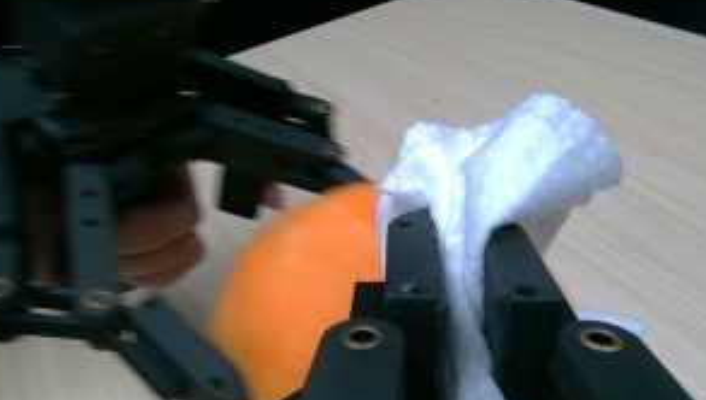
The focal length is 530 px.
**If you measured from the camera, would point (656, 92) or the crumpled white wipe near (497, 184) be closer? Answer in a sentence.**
The crumpled white wipe near (497, 184) is the nearer one.

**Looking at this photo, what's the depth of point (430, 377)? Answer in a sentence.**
It's 3.0 inches away.

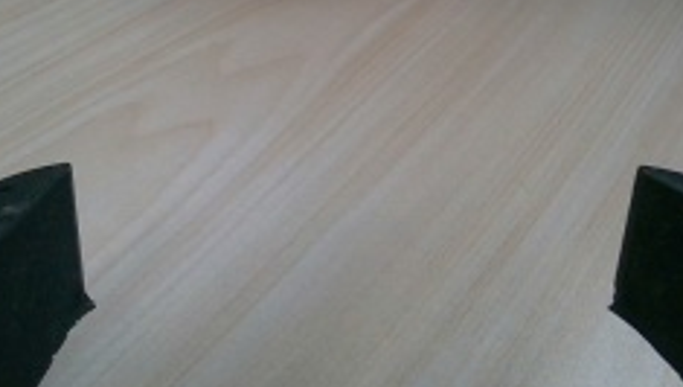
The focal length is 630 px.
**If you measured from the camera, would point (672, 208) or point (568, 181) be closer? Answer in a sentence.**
Point (672, 208) is the nearer one.

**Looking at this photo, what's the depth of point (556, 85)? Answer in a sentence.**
It's 8.4 inches away.

